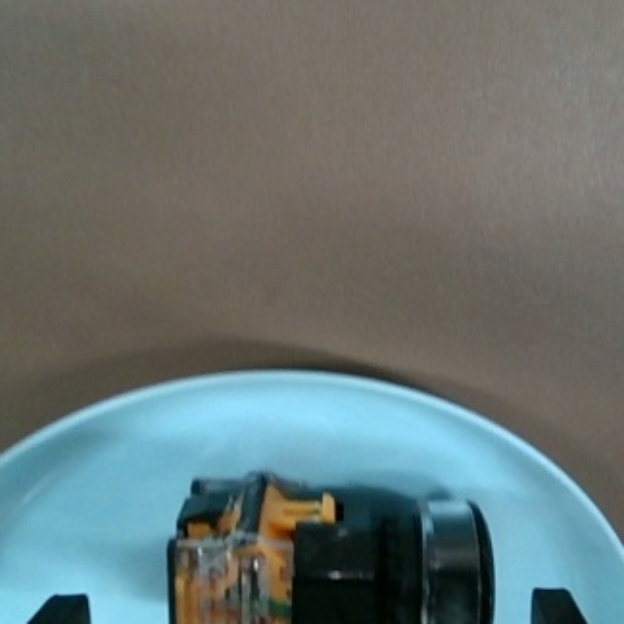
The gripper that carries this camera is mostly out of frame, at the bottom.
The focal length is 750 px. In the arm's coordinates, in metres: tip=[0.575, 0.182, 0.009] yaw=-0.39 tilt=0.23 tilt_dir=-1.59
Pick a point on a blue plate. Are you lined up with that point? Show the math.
Blue plate: at (33, 528)
Spot straight below the gripper: (316, 606)
Gap right in the picture ≈ -0.063 m
Gap up in the picture ≈ 0.015 m
Picture right, in the arm's axes = (cos(yaw), sin(yaw)) = (cos(-0.39), sin(-0.39)) = (0.925, -0.380)
Picture up, in the arm's axes = (-sin(yaw), cos(yaw)) = (0.380, 0.925)
Move = gap right × picture right + gap up × picture up = -0.063 × (0.925, -0.380) + 0.015 × (0.380, 0.925) = (-0.053, 0.038) m
Target = tip + move = (0.575, 0.182) + (-0.053, 0.038) = (0.522, 0.220) m
Length of the move = √((-0.053)² + 0.038²) = 0.065 m
Lined up (within 0.02 m)? 0.065 ≥ 0.02, so no
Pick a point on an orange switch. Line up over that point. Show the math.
Orange switch: at (321, 594)
Spot straight below the gripper: (316, 606)
Gap right in the picture ≈ 0.002 m
Gap up in the picture ≈ 0.012 m
Picture right, in the arm's axes = (cos(yaw), sin(yaw)) = (cos(-0.39), sin(-0.39)) = (0.925, -0.380)
Picture up, in the arm's axes = (-sin(yaw), cos(yaw)) = (0.380, 0.925)
Move = gap right × picture right + gap up × picture up = 0.002 × (0.925, -0.380) + 0.012 × (0.380, 0.925) = (0.006, 0.010) m
Target = tip + move = (0.575, 0.182) + (0.006, 0.010) = (0.581, 0.192) m
Length of the move = √(0.006² + 0.010²) = 0.012 m
Lined up already (within 0.02 m)? 0.012 < 0.02, so yes
